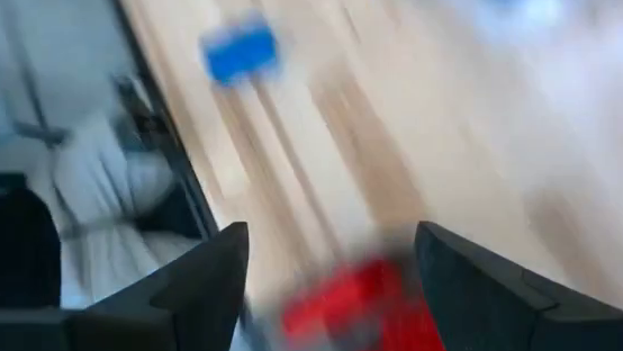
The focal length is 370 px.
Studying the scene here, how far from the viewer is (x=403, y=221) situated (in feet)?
0.883

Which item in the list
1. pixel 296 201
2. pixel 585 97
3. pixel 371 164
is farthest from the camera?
pixel 296 201

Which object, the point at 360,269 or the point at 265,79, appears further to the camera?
the point at 265,79

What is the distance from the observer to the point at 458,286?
3.27 inches

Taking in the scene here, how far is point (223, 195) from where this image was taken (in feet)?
1.120

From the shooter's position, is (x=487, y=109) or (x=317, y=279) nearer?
(x=487, y=109)

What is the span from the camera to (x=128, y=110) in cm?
32.1

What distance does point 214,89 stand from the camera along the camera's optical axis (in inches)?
13.60

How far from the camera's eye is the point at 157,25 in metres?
0.378

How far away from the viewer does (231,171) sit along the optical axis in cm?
33.7

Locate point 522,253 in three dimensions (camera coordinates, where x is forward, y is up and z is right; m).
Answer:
(0.236, -0.050, 0.135)

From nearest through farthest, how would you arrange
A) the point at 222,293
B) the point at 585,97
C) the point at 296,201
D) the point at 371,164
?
the point at 222,293 < the point at 585,97 < the point at 371,164 < the point at 296,201

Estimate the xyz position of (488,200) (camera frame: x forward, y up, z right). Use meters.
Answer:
(0.245, -0.017, 0.117)

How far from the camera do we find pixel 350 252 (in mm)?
287

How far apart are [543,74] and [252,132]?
0.221 meters

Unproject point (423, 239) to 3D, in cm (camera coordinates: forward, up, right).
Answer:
(10.1, -1.7, 3.1)

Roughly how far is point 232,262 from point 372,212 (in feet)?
0.668

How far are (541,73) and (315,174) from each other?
0.554 feet

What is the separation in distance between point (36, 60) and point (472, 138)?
62.80 inches

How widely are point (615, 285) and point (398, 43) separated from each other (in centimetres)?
20.4

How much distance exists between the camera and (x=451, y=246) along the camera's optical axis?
3.41 inches

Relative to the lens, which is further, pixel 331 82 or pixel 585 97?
pixel 331 82

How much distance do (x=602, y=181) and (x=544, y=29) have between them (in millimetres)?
99
